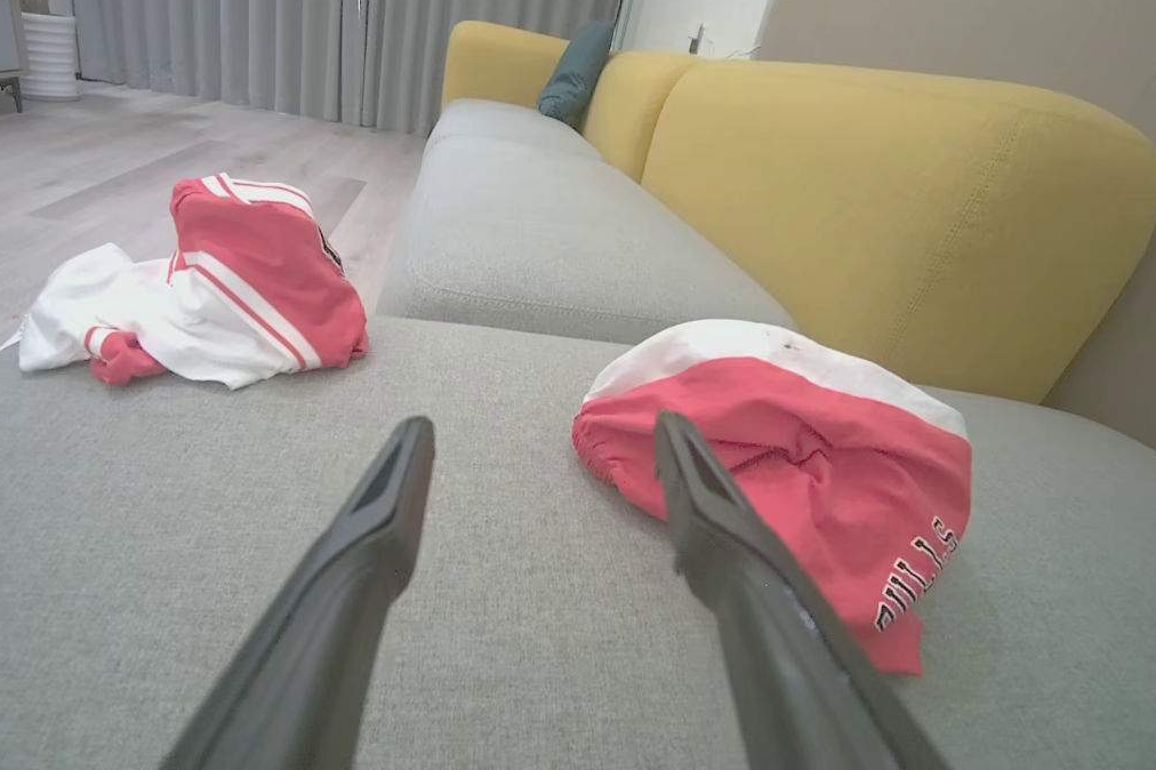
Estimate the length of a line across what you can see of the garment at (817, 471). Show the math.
Physical size ≈ 16.7 cm
Edge pixels: (633, 349), (949, 560)
Size in the image = √((949 - 633)² + (560 - 349)²) = 380 px
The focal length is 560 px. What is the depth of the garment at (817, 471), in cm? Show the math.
Depth = focal length · physical size / size in the image = 560 · 16.7 / 380 = 24.6 cm
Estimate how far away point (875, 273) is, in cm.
70.0
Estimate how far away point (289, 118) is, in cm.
323.4
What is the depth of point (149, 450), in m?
0.275
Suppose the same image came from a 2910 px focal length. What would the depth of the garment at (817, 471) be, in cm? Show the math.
Depth = focal length · physical size / size in the image = 2910 · 16.7 / 380 = 127.9 cm
